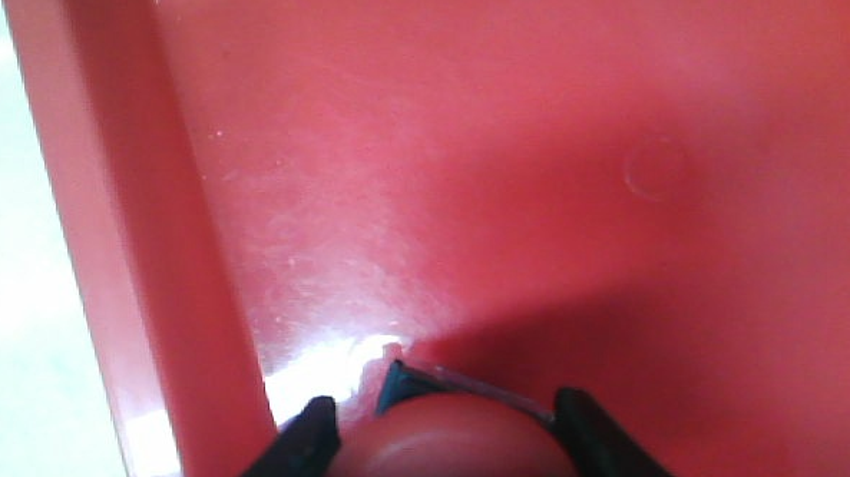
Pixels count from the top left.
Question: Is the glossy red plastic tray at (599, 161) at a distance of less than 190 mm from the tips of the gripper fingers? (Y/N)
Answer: Y

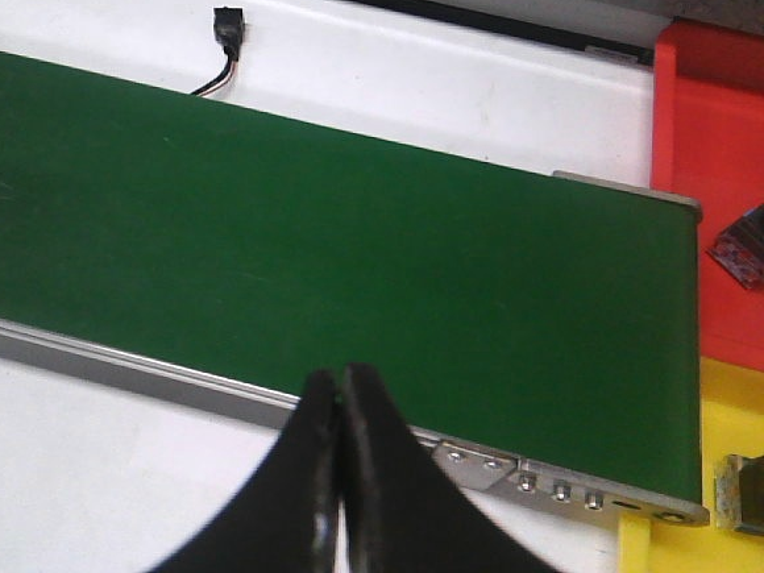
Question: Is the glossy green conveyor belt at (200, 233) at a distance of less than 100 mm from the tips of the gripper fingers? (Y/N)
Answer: N

